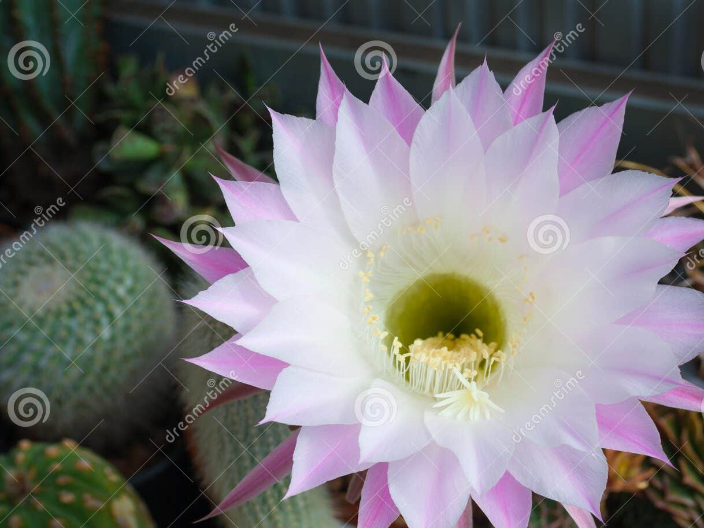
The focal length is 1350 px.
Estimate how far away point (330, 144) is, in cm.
28.3
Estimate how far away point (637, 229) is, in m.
0.274
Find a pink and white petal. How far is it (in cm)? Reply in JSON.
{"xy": [371, 171], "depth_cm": 28.3}
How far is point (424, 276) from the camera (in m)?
0.322
